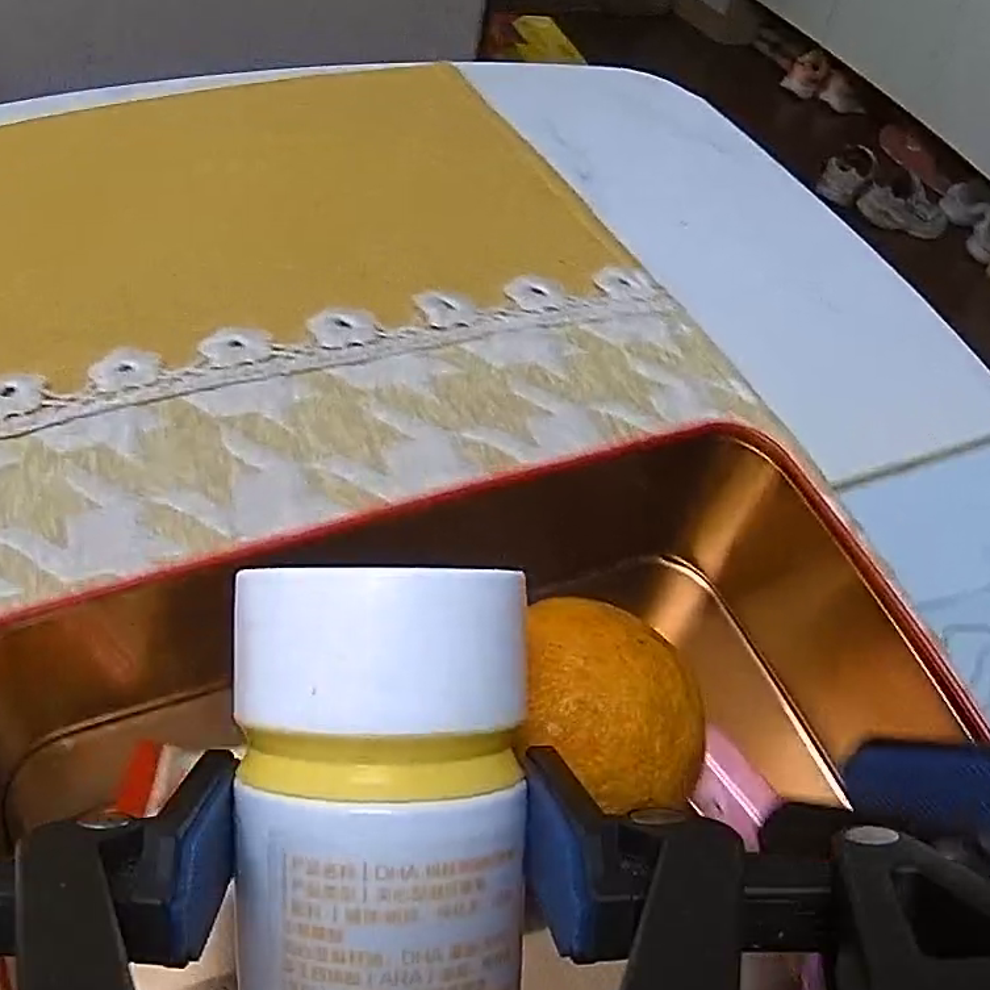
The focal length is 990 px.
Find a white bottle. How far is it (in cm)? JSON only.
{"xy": [377, 684], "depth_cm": 12.4}
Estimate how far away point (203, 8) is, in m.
1.01
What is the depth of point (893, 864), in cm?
8.8
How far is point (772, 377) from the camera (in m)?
0.32
